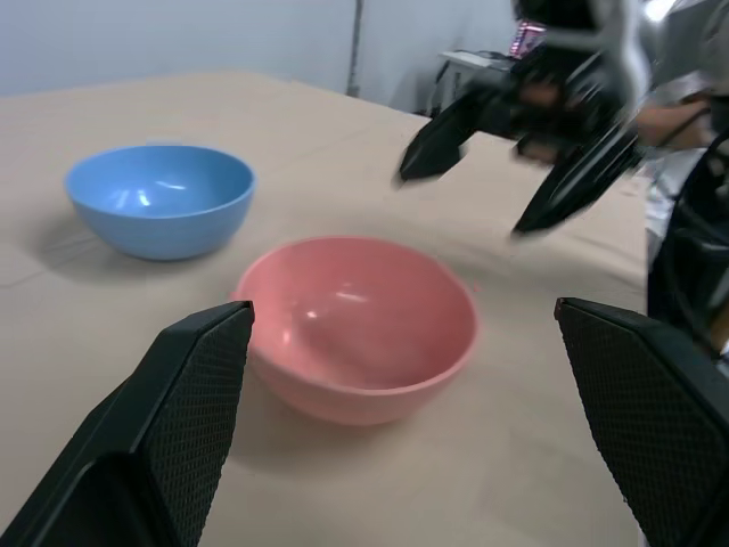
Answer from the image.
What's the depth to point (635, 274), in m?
0.430 metres
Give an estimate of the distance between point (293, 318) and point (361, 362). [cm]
5.3 centimetres
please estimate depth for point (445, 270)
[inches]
11.0 inches
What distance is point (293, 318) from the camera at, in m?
0.287 metres
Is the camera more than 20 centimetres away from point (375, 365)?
yes
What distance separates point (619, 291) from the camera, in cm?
40.1 centimetres
